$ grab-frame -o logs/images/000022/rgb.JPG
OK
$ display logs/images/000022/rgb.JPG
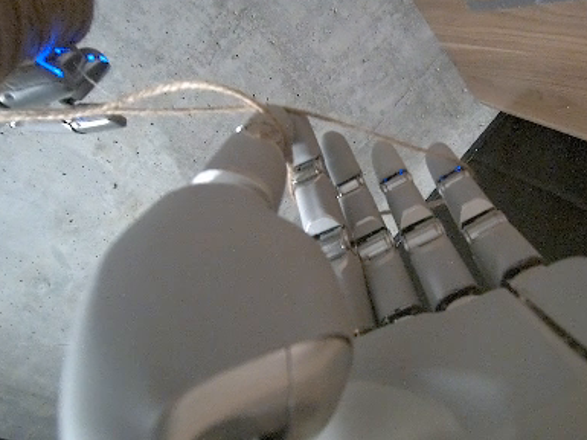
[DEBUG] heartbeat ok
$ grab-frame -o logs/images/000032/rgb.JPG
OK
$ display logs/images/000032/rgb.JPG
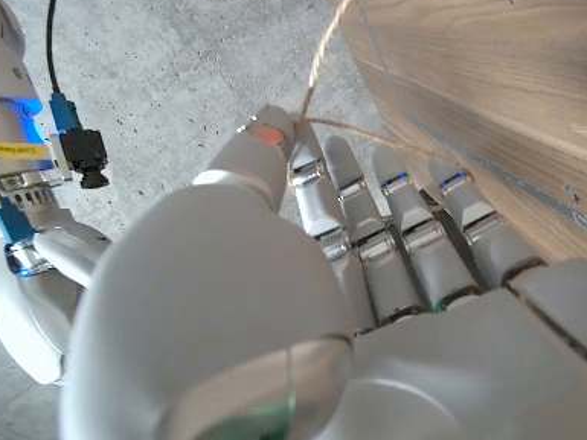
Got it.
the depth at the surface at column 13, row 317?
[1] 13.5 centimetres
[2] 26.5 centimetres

2

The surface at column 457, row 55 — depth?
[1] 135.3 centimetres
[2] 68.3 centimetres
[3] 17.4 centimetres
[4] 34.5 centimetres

4

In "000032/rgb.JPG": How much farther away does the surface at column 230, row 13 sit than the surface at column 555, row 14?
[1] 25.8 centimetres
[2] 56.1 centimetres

2

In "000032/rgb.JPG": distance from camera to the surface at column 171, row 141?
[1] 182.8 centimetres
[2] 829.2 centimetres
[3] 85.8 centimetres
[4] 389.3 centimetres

3

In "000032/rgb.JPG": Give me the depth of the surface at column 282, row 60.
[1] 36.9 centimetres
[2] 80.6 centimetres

2

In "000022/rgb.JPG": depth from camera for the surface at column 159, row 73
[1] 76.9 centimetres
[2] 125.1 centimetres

1

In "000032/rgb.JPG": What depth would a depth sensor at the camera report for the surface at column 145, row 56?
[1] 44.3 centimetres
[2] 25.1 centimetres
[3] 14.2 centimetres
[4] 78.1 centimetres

4

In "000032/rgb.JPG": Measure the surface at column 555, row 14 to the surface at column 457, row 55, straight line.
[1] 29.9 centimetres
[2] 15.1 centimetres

2

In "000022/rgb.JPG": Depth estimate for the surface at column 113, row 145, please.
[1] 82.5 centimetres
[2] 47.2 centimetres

1

